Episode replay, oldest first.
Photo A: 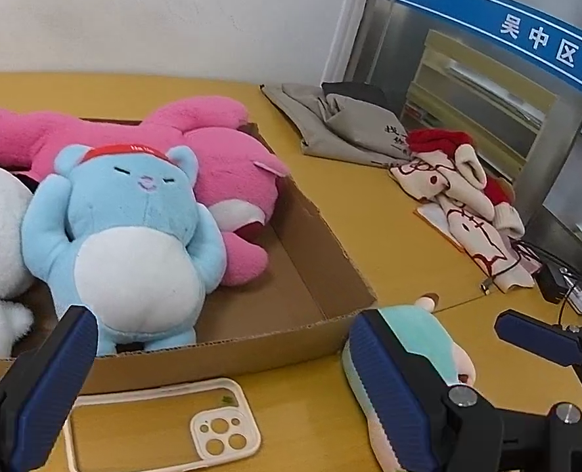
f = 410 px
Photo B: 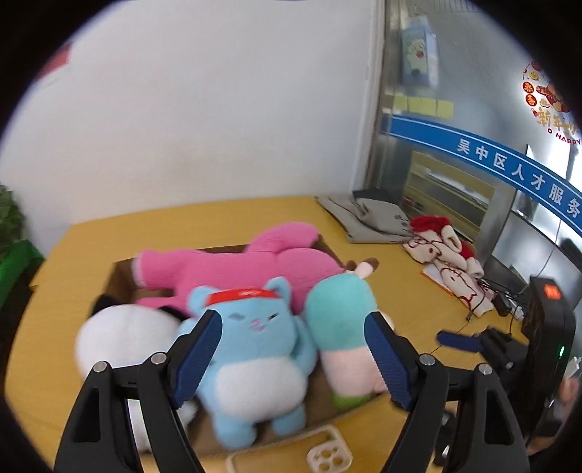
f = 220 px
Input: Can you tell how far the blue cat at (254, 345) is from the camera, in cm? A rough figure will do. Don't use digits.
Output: twenty-one centimetres
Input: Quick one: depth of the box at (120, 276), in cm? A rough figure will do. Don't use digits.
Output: thirty-four centimetres
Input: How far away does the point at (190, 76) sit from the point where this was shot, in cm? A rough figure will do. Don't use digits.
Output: fifty-two centimetres
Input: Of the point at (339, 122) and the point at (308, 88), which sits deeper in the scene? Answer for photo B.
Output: the point at (339, 122)
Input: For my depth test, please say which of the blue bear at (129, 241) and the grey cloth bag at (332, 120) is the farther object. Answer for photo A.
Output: the grey cloth bag
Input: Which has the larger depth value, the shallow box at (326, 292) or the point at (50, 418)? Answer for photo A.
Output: the shallow box at (326, 292)
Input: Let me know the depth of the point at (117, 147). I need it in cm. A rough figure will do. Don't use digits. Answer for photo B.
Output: fifty-five centimetres
